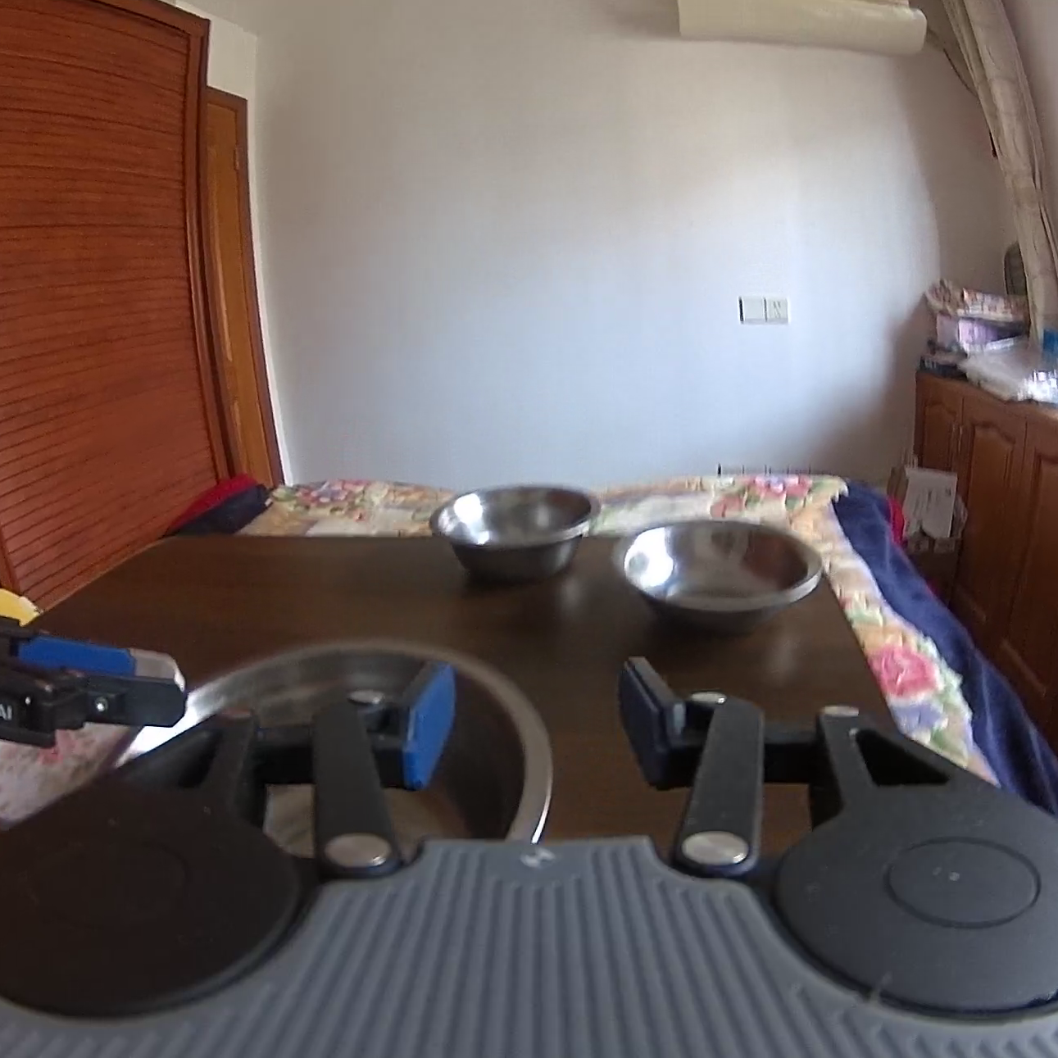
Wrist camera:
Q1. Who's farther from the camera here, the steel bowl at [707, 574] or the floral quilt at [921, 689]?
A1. The floral quilt

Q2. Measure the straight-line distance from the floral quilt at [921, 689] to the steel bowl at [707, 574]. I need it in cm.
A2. 46.4 cm

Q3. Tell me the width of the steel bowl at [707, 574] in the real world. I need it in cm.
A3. 11.7 cm

